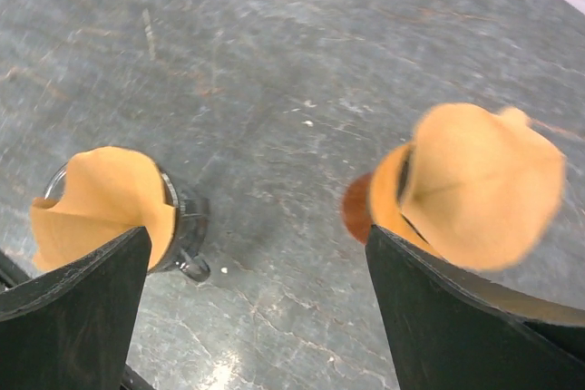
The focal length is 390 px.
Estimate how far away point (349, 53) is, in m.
0.50
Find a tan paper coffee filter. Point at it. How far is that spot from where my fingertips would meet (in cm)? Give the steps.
Where the fingertips would meet: at (256, 236), depth ~ 14.9 cm
Tan paper coffee filter: at (112, 200), depth ~ 31.0 cm
Forward = object depth - fingertip depth = 31.0 - 14.9 = 16.1 cm
Right of the fingertips ~ -11.7 cm
Down from the fingertips ~ -0.9 cm
Distance = sqrt(forward**2 + right**2 + down**2) = sqrt(16.1**2 + (-11.7)**2 + (-0.9)**2) = 19.9 cm
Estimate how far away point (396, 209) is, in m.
0.32
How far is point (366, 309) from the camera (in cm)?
45.3
